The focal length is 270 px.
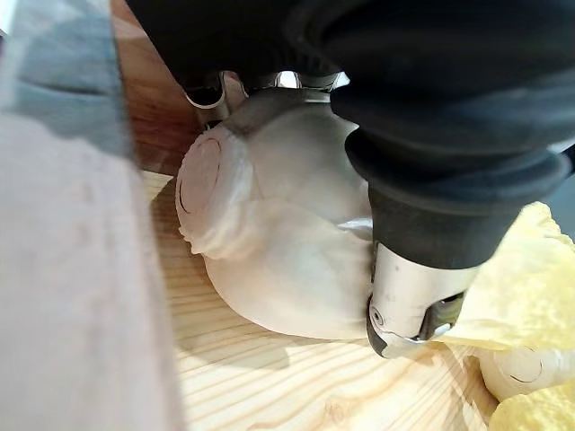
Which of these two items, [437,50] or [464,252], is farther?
[464,252]

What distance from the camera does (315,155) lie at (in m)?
0.09

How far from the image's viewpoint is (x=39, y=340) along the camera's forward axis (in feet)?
0.26

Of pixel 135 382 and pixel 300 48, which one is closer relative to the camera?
pixel 300 48

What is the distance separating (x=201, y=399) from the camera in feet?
0.37

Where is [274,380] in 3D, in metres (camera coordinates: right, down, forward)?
(-0.010, 0.073, 0.127)

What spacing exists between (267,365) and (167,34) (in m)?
0.13

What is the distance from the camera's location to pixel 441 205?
6.3cm

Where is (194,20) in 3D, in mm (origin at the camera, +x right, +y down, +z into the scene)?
(-26, -52, 70)

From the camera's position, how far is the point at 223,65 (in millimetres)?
86

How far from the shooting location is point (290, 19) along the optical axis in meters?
0.06

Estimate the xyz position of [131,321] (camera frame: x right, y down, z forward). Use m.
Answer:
(-0.059, 0.035, 0.099)

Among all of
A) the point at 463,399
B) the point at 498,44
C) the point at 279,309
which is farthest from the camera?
the point at 463,399

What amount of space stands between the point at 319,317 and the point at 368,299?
17mm

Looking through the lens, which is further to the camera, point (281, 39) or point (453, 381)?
point (453, 381)

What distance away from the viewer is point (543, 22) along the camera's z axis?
3.7 cm

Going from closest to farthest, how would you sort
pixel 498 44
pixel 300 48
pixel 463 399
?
pixel 498 44
pixel 300 48
pixel 463 399

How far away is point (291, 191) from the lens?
0.09m

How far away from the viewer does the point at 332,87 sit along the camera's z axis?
0.13 metres

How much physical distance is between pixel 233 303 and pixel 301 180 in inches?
2.16

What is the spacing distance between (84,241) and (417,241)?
112 mm

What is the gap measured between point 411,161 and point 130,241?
0.348 ft

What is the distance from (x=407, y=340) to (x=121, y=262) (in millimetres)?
105
